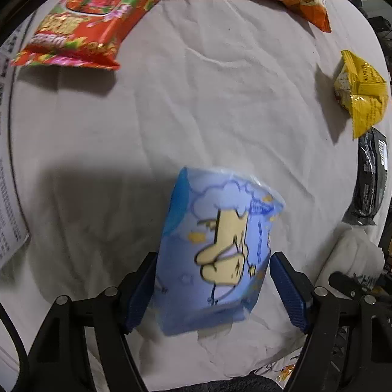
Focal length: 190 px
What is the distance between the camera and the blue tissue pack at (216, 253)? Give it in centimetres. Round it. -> 8
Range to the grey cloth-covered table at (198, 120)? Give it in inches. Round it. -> 5
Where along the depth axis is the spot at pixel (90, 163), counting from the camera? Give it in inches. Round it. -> 4
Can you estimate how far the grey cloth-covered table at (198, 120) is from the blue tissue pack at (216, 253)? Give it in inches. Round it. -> 3
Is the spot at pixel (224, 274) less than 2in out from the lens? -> no
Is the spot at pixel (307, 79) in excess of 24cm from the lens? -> no
